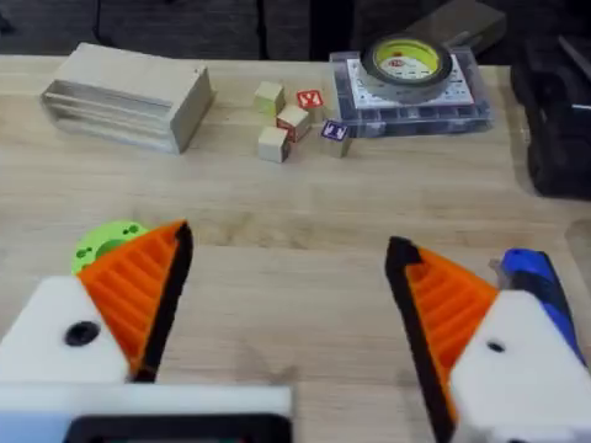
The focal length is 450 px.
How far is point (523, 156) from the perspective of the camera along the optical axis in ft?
1.83

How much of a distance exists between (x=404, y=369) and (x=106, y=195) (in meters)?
0.38

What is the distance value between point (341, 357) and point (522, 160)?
1.095 feet

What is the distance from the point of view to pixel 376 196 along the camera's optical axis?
524 mm

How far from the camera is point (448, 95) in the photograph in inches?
22.24

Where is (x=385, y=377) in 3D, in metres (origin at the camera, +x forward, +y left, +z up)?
(0.413, -0.082, -0.141)

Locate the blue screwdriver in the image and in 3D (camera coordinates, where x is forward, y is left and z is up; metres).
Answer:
[532, 277], at (0.429, -0.222, -0.053)

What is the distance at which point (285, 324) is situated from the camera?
1.442ft

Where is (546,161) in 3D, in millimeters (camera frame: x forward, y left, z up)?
(493, -270, 65)

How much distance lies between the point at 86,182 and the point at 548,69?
580 mm

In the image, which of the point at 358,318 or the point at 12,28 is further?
the point at 12,28

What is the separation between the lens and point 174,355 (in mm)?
423

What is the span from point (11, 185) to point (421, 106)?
19.94 inches

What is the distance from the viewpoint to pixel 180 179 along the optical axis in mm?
537

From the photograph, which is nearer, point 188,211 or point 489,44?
point 188,211

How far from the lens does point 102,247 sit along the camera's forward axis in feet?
1.54

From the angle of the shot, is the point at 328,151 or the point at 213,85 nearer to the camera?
the point at 328,151

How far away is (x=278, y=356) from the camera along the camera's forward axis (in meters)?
0.42
